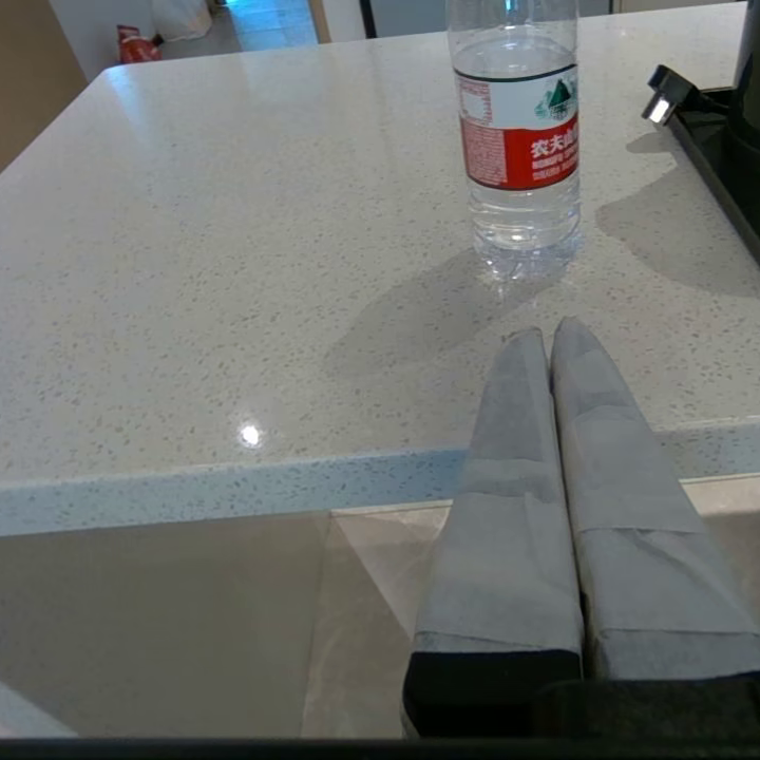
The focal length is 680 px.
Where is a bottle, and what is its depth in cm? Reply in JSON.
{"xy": [513, 35], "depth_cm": 29.7}
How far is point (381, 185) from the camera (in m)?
0.487
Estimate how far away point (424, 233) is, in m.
0.438
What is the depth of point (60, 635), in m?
0.531
